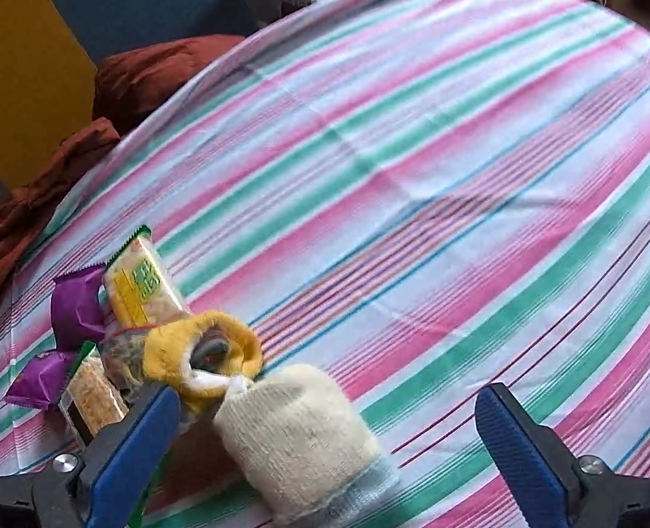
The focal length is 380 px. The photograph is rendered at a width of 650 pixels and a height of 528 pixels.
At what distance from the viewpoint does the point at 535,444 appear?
0.238 feet

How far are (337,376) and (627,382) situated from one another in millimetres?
149

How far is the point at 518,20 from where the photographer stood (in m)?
0.295

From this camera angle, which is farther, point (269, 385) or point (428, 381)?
point (428, 381)

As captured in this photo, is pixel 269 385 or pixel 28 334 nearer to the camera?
pixel 269 385

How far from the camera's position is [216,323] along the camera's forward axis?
17.2 centimetres

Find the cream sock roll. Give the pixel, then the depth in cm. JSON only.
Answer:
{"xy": [301, 453], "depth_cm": 12.6}

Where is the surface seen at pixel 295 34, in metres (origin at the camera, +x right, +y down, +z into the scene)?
(-0.033, -0.257, 0.363)

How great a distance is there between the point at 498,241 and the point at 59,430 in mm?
322

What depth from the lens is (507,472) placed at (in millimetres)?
83

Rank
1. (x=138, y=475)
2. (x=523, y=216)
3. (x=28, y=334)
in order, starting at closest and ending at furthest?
(x=138, y=475), (x=523, y=216), (x=28, y=334)

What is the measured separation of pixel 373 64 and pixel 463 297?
23.3 centimetres

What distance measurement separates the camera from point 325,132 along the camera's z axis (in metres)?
0.271

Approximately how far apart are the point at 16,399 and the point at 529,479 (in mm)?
300

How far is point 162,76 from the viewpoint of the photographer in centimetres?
46.0

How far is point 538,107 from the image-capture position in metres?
0.230

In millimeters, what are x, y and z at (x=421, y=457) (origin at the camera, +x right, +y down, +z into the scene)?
(43, 87, 148)

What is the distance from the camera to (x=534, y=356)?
0.507 feet
